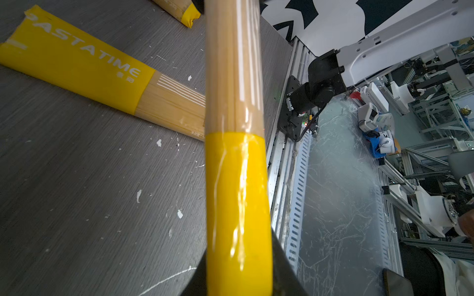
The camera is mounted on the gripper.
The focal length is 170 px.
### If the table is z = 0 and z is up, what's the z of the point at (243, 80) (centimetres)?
about 22.8 cm

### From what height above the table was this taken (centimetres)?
about 27.2 cm

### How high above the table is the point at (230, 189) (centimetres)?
about 22.2 cm

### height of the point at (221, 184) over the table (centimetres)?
about 22.0 cm

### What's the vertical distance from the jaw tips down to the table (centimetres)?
about 18.1 cm

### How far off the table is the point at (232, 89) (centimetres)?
about 22.6 cm

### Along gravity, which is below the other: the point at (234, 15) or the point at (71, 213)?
the point at (71, 213)

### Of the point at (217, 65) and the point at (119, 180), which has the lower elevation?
the point at (119, 180)

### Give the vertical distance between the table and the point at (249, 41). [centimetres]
about 23.1 cm

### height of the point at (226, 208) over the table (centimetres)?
about 22.0 cm

